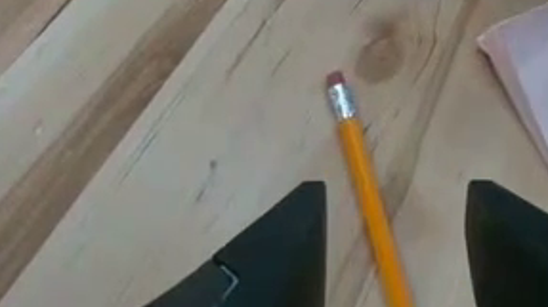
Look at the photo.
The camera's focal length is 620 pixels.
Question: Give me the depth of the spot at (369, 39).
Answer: About 259mm

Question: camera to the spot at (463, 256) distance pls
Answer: About 237mm

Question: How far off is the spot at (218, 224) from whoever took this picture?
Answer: About 219mm

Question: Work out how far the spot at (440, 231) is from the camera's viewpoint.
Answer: About 238mm

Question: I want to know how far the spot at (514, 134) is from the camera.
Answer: About 262mm

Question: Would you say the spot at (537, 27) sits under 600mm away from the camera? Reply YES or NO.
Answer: YES

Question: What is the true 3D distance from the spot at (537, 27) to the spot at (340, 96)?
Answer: About 109mm

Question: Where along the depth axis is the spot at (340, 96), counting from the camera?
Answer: About 242mm

